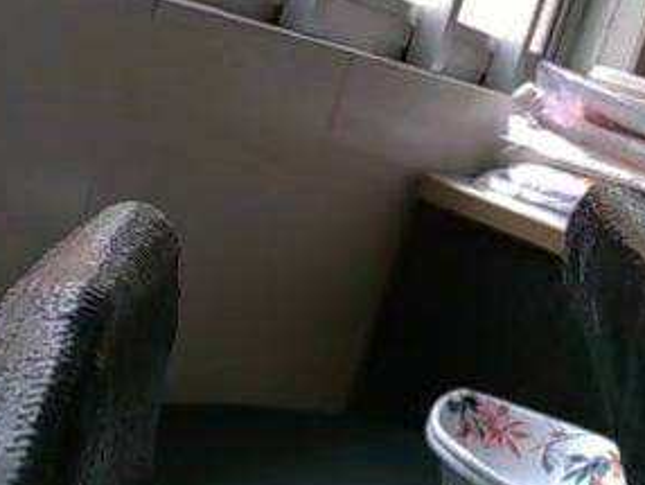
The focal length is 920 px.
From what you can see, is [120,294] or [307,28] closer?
[120,294]

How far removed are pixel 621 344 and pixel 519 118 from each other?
840 millimetres

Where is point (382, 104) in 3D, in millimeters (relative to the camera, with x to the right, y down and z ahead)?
(48, -111, 732)

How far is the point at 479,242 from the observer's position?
787mm

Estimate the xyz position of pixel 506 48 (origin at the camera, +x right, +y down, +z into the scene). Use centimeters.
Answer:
(20.3, -21.5, 100.2)

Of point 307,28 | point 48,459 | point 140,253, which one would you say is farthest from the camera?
point 307,28

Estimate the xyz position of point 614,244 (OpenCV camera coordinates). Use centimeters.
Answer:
(2.8, 0.0, 9.0)

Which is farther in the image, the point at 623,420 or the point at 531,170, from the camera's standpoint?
the point at 531,170

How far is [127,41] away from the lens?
49.4 cm

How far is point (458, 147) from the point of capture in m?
0.850

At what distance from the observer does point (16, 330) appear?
71 millimetres

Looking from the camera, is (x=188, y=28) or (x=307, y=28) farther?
(x=307, y=28)

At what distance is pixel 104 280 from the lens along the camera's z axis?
0.251ft

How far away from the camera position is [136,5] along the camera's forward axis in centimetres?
49.2

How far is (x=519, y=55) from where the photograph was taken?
1.012 meters

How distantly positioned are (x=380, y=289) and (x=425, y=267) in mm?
47

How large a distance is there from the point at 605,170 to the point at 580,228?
0.770 metres

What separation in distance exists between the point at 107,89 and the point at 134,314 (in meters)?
0.437

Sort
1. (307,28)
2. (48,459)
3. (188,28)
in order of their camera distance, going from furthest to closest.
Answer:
(307,28), (188,28), (48,459)

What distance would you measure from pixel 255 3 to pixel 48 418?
67.2 cm

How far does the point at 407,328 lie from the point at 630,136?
0.272m

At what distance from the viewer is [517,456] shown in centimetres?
59.2

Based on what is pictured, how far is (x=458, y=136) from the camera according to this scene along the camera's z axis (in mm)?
842
